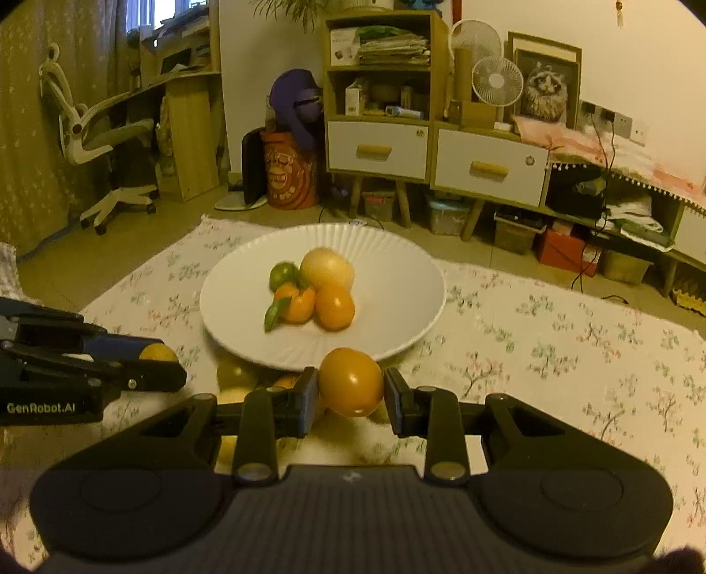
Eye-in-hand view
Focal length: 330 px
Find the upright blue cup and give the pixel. can't see any upright blue cup
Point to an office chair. [102, 146]
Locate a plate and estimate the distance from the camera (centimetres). [397, 283], 30.7cm
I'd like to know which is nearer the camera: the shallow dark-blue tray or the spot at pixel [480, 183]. not visible
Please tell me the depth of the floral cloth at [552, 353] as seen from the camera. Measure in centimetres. about 25.2cm
